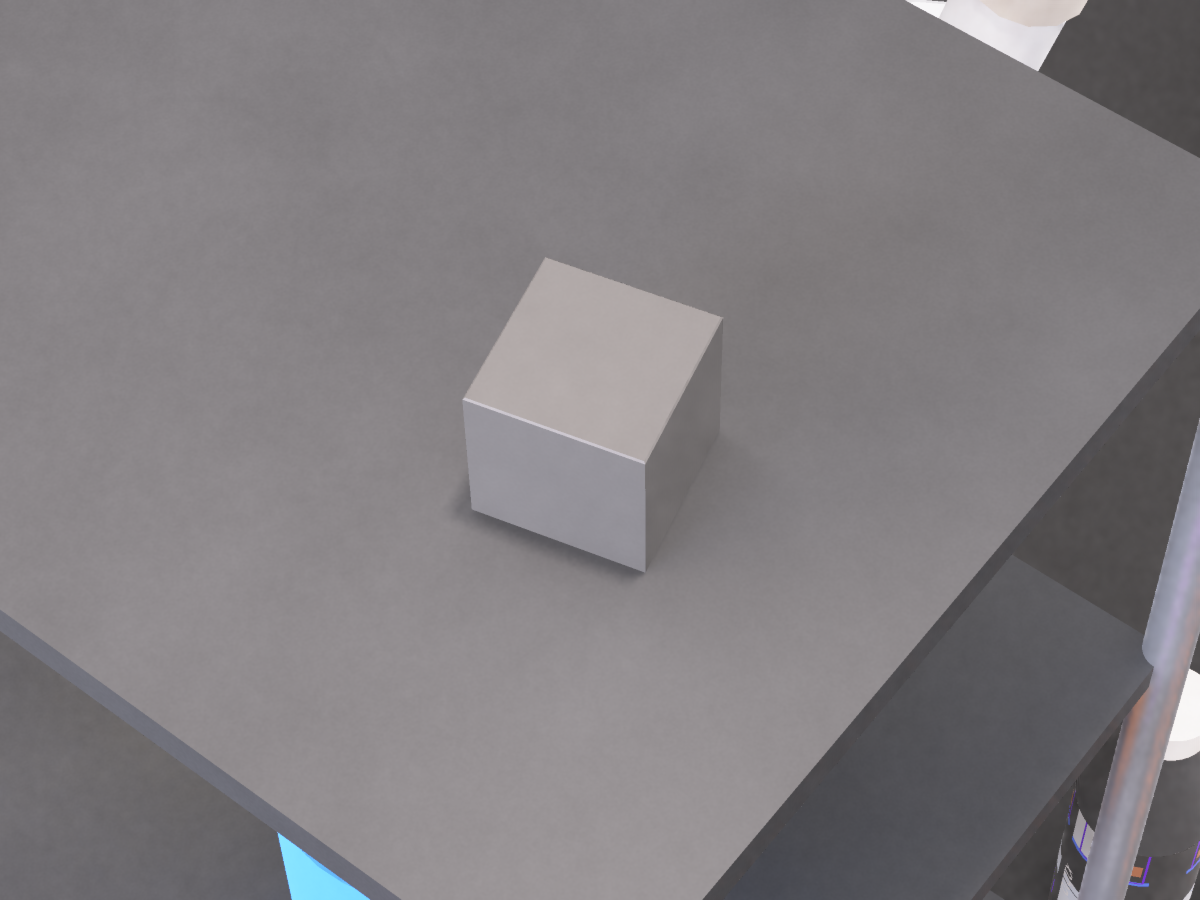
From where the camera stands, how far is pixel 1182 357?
1290 mm

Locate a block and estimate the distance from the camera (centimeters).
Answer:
[594, 413], 55.6 centimeters

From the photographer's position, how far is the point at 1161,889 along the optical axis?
3.509ft

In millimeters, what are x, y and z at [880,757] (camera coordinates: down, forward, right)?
(78, 760, 71)

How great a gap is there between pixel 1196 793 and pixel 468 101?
484 mm

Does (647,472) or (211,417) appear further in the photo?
(211,417)

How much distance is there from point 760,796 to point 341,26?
0.697 feet

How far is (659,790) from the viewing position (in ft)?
1.813

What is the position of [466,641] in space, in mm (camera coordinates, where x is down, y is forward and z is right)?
(36, 572, -25)

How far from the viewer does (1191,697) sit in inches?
39.83

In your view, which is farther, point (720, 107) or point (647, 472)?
point (720, 107)

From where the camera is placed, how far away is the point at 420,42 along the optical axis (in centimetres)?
66.1

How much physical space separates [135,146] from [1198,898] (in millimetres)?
640

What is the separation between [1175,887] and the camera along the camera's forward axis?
1073 millimetres

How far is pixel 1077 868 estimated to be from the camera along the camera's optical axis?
1.082 meters

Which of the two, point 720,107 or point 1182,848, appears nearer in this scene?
point 720,107

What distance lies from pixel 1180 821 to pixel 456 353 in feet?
1.645

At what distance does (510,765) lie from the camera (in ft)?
1.824
